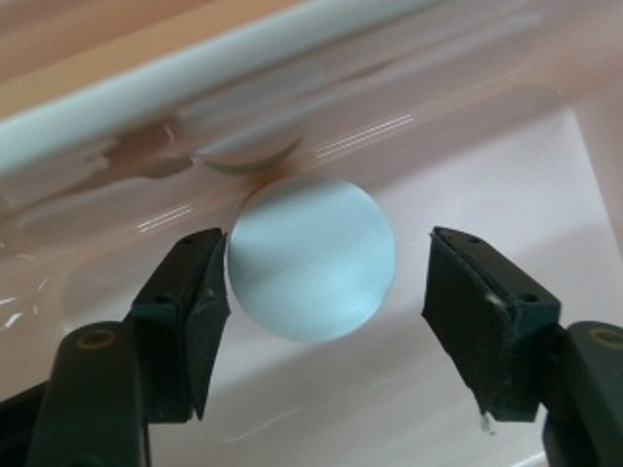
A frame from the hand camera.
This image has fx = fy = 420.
point (156, 211) observed depth: 5.6 in.
the pale blue ball at pixel (312, 261) to the box floor at pixel (553, 195) dist: 4.7 in.
lens-to-point (168, 209) distance: 5.7 in.
depth order the pale blue ball at pixel (312, 261) vs the box floor at pixel (553, 195) - farther: The box floor.
point (59, 199) distance from lens: 5.4 in.
point (396, 216) range from camera: 6.2 in.
depth of point (254, 427): 6.2 in.
point (509, 238) depth (from camera): 6.5 in.
